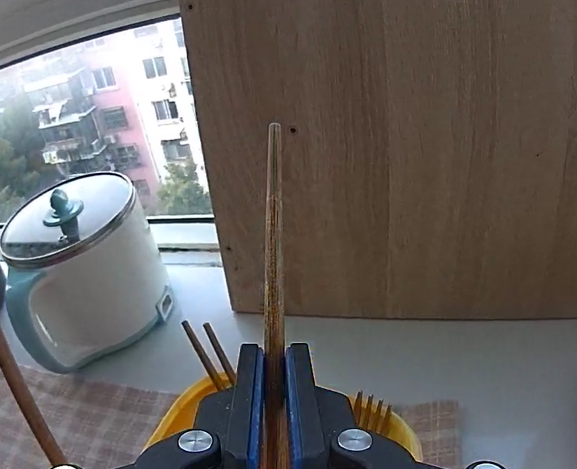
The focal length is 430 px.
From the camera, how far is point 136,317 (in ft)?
1.460

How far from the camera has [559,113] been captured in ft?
1.025

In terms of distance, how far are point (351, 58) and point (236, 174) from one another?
153 mm

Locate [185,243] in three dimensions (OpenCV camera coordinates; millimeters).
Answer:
(-141, 13, 581)

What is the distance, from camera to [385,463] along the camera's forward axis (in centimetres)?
7.1

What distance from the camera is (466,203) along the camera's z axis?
37.2cm

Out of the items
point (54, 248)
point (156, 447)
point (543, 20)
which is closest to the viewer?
point (156, 447)

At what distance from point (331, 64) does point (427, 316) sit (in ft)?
0.900

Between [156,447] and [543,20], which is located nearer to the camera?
[156,447]

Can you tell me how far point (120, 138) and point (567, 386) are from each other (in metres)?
0.614

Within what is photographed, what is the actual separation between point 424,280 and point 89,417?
14.64 inches

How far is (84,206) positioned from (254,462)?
419 millimetres

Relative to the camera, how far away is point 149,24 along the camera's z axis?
432 mm

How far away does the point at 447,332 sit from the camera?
16.80 inches

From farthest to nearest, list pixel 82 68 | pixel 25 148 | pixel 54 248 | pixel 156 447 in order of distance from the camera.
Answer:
1. pixel 25 148
2. pixel 82 68
3. pixel 54 248
4. pixel 156 447

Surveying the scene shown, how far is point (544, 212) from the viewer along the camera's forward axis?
0.358 m

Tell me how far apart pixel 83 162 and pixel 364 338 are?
0.459 m

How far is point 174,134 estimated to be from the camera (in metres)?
0.536

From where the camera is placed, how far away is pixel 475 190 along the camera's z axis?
365 millimetres

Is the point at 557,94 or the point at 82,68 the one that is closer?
the point at 557,94

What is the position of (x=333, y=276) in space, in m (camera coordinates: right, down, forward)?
(0.046, 0.042, 0.438)

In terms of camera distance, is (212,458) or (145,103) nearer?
(212,458)

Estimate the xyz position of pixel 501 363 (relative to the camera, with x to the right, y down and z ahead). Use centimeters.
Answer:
(21.6, 12.8, 38.2)
